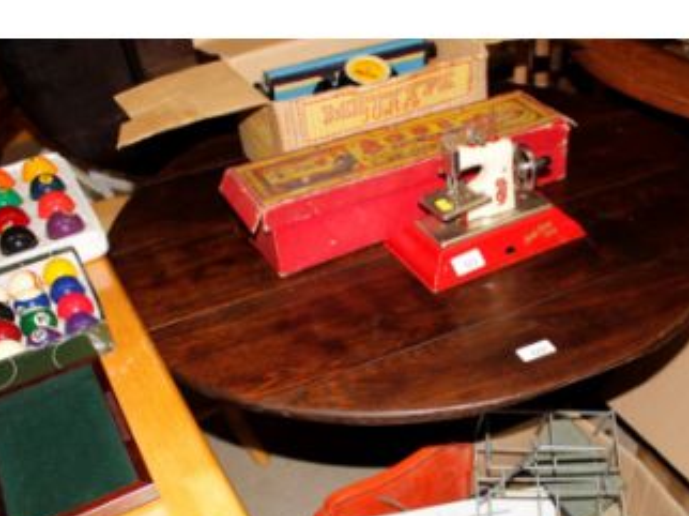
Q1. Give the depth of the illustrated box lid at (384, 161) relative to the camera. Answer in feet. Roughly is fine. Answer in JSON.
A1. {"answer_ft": 4}

